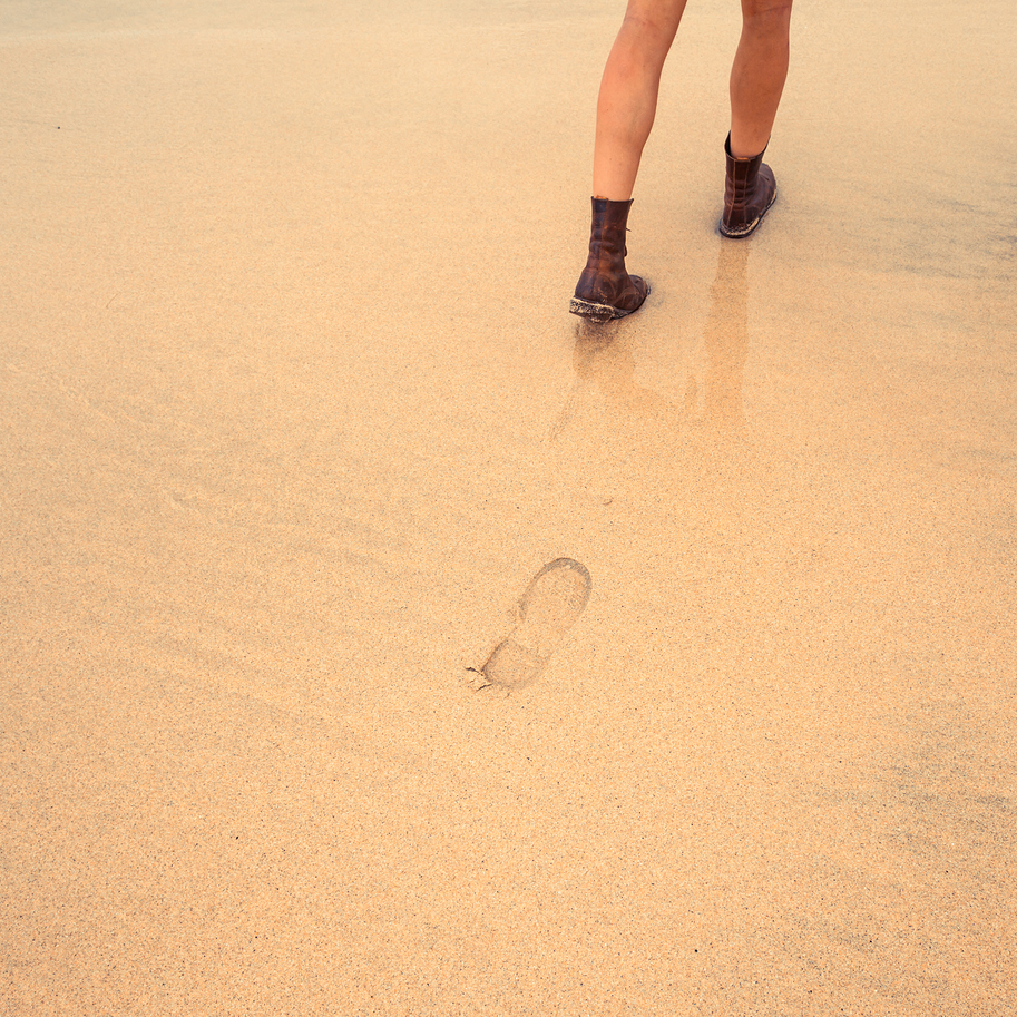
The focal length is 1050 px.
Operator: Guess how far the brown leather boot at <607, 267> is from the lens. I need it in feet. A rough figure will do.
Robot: 5
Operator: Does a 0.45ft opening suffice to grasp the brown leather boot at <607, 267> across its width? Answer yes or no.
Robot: yes
